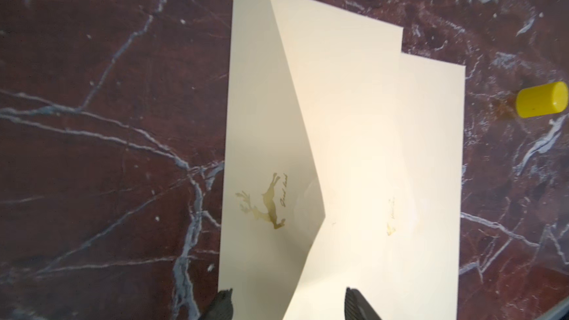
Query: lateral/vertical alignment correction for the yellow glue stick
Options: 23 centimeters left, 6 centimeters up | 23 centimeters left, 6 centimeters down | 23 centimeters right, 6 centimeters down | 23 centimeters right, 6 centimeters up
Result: 23 centimeters right, 6 centimeters up
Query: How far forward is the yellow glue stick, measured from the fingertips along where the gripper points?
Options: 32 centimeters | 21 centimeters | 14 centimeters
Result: 14 centimeters
